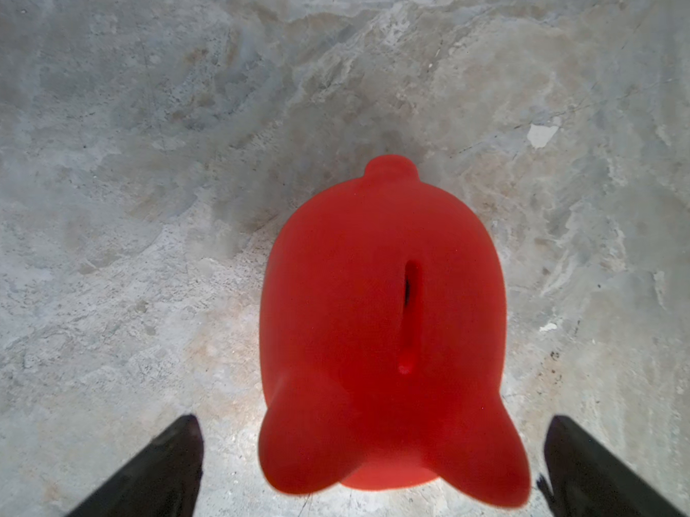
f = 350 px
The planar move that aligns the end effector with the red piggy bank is 4 mm to the right and 19 mm up.
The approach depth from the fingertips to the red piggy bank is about 24 mm.
